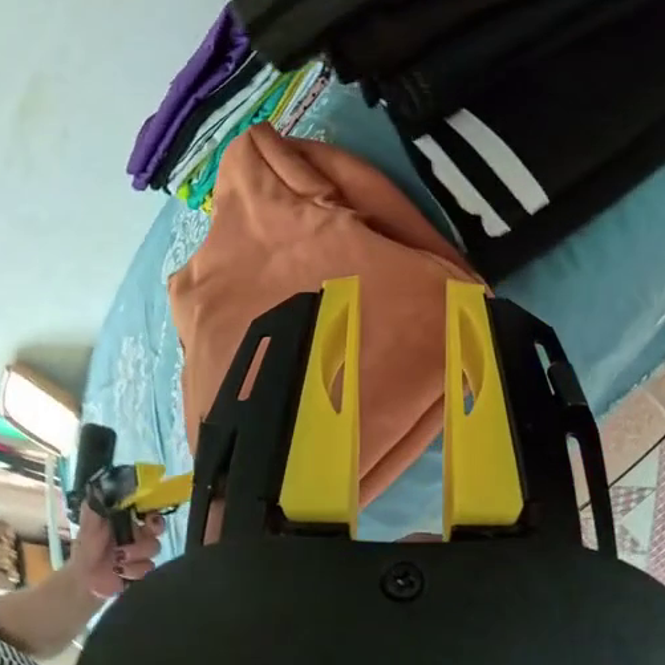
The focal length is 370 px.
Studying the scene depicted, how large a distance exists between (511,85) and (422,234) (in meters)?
0.113

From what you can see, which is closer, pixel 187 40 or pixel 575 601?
pixel 575 601

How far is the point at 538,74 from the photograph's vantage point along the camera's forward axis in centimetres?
13.5

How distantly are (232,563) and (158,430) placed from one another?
26.99 inches

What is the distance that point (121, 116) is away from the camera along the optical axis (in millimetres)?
810

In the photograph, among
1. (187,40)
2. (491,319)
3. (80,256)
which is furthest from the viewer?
(80,256)

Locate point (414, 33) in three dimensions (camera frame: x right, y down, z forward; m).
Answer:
(0.031, -0.131, 0.127)

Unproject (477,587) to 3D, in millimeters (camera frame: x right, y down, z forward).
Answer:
(19, 38, 44)

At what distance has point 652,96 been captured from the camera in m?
0.104

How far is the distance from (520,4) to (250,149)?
0.312 metres

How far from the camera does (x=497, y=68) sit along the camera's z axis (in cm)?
13.5

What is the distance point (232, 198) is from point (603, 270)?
373 mm

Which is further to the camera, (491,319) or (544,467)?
(491,319)

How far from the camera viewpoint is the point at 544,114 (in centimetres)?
13.7

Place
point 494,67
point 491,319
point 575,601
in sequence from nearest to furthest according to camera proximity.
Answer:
1. point 575,601
2. point 491,319
3. point 494,67

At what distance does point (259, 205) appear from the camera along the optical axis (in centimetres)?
35.9

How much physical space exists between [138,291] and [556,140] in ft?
3.428

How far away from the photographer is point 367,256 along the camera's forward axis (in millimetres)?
230

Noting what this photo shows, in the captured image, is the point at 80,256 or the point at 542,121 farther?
the point at 80,256

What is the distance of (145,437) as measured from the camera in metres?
0.702

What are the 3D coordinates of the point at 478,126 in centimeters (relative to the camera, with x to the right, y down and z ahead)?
(7.0, -10.3, 15.7)

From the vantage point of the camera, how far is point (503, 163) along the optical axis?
0.506 ft

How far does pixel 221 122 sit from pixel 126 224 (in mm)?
715
